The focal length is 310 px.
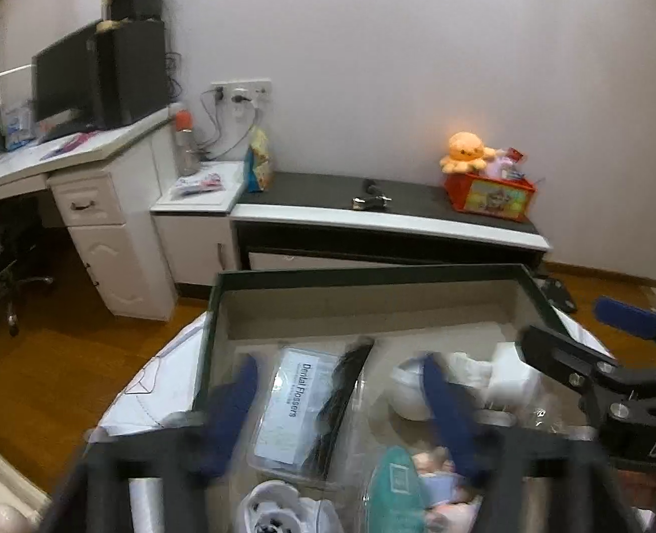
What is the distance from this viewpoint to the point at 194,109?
105.5 cm

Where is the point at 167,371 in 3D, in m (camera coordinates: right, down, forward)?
(-0.132, 0.084, 0.218)

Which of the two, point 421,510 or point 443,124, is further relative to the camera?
point 443,124

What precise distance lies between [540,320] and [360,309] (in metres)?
0.167

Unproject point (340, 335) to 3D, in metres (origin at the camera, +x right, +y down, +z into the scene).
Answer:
(0.010, 0.057, 0.256)

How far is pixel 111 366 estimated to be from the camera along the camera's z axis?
0.922 metres

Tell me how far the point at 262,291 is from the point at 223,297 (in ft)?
0.103

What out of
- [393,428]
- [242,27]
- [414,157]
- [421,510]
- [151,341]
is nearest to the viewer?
[421,510]

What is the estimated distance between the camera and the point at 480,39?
824mm

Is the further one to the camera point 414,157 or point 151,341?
point 414,157

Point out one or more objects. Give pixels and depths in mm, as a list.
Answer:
- dark-rimmed box (370, 276): 246 mm
- white round holder (280, 532): 105 mm
- black hair clip (340, 409): 174 mm

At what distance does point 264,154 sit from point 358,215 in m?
0.416

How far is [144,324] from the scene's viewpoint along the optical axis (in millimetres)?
1092

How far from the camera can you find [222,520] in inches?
5.06

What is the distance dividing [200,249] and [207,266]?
0.078m

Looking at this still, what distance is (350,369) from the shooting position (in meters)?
0.195

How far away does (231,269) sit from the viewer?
43.20 inches

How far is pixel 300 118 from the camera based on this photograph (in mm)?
1099
